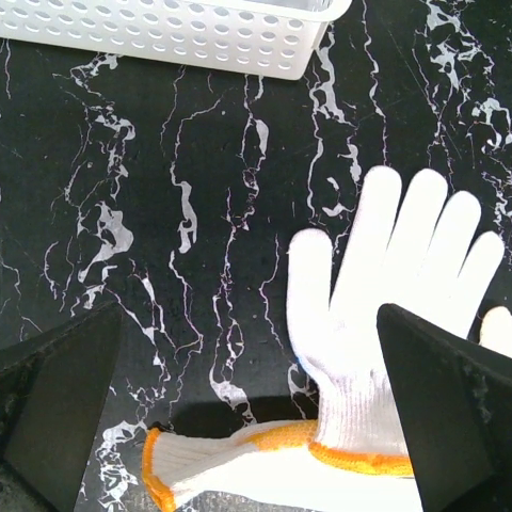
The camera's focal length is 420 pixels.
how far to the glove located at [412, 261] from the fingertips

19.6cm

